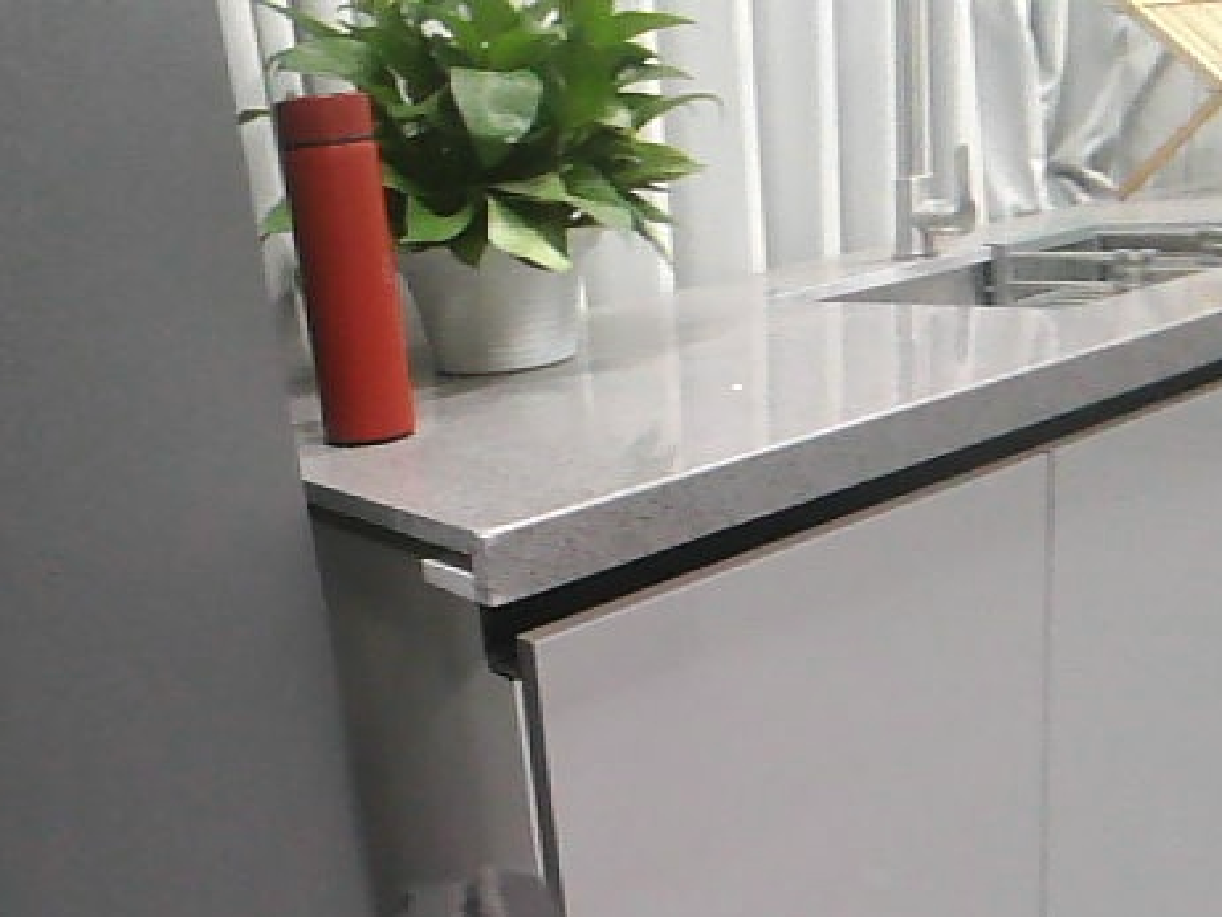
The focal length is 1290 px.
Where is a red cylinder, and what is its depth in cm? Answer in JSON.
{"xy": [345, 250], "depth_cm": 92.6}
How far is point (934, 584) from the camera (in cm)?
98.0
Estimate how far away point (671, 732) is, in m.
0.850
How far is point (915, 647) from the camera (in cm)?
98.1
